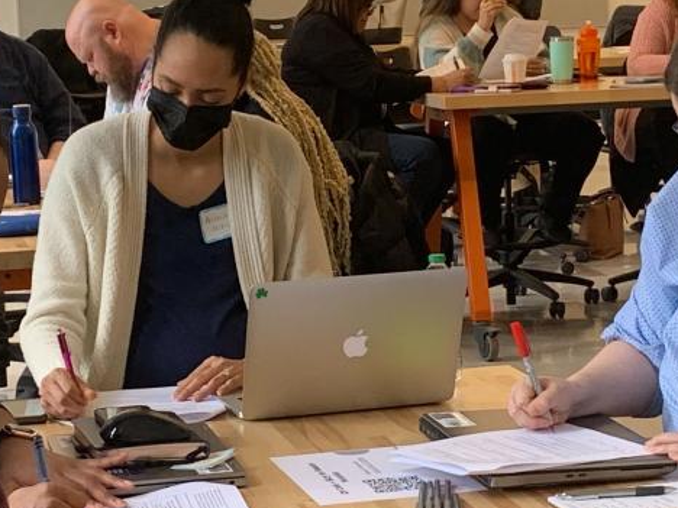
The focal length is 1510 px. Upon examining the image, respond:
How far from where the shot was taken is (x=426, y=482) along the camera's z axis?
1769 millimetres

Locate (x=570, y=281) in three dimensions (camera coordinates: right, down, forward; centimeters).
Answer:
(92, 11, 604)

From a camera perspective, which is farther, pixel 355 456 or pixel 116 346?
pixel 116 346

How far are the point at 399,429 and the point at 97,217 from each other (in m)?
0.72

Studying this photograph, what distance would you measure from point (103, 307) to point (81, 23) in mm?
1707

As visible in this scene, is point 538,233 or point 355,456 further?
point 538,233

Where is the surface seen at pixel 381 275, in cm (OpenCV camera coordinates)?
(6, 3, 206)

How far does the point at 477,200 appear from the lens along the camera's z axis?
557 centimetres

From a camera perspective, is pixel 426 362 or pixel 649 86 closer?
pixel 426 362

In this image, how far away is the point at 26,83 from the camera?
5.27m

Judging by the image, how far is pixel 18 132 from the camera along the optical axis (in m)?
3.71

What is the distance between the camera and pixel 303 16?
5.87 m

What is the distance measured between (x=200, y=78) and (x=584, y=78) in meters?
3.49

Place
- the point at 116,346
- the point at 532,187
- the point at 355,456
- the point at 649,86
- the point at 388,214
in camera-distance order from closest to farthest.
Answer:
the point at 355,456, the point at 116,346, the point at 388,214, the point at 649,86, the point at 532,187

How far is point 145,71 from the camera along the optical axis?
3858 millimetres

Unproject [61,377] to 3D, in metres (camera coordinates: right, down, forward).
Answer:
(-0.40, 0.18, 2.21)

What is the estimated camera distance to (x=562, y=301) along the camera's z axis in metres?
5.96

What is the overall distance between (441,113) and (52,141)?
4.84ft

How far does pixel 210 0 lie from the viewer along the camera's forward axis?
266cm

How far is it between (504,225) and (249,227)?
3970mm

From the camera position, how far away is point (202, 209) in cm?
259

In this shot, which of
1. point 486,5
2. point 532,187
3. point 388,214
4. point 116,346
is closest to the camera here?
point 116,346

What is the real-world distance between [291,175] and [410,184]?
3115mm
